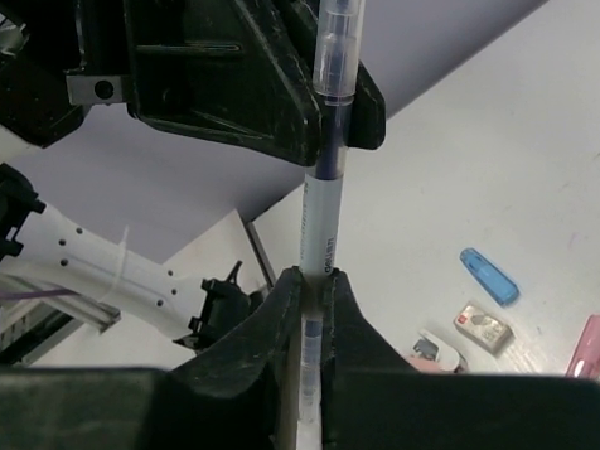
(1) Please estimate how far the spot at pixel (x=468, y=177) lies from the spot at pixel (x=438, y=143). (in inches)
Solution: 3.6 in.
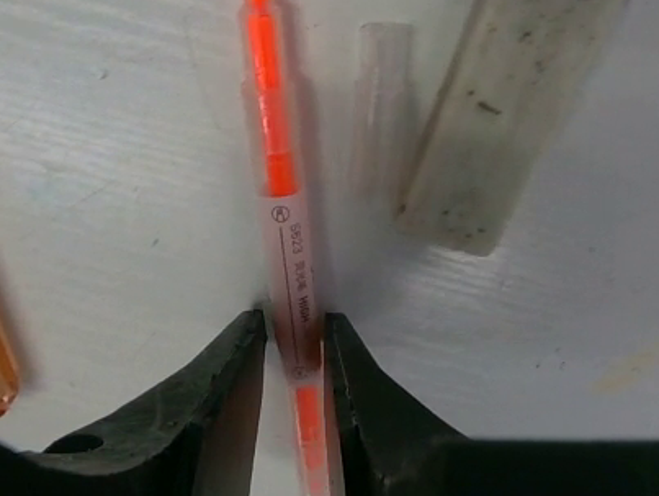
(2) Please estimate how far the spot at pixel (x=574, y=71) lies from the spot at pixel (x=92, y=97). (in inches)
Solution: 3.5 in.
